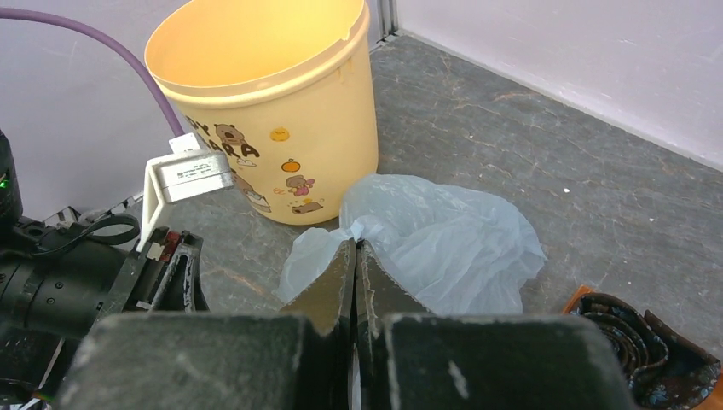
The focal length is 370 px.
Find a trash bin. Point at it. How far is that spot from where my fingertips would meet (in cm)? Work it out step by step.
Where the fingertips would meet: at (355, 247), depth ≈ 15.0 cm
Trash bin: at (259, 67), depth ≈ 50.5 cm
Ahead = object depth - fingertip depth = 50.5 - 15.0 = 35.5 cm
Right of the fingertips ≈ -13.6 cm
Down from the fingertips ≈ -20.7 cm
Distance = √(ahead² + right² + down²) = √(35.5² + (-13.6)² + (-20.7)²) = 43.3 cm
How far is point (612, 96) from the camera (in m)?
0.544
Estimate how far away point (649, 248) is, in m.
0.422
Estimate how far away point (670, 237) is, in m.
0.426
